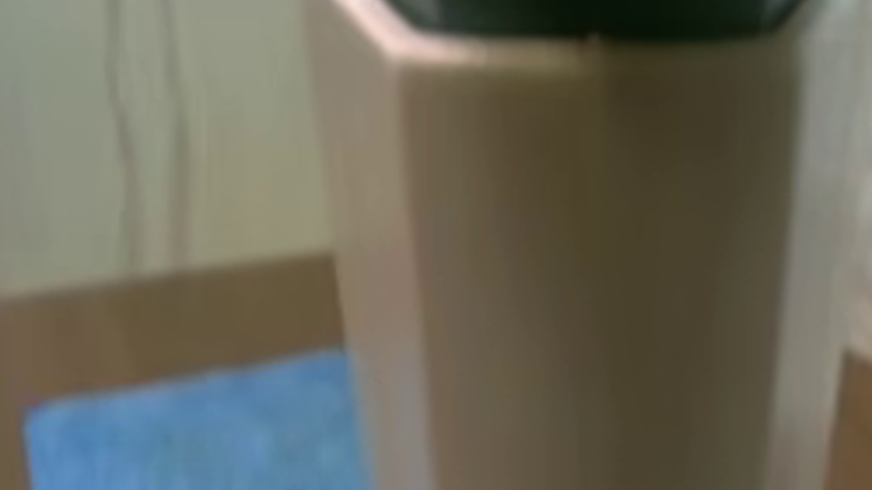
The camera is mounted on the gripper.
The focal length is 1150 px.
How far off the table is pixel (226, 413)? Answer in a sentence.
It's 0 mm up.
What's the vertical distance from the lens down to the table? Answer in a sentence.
The camera is at 302 mm.
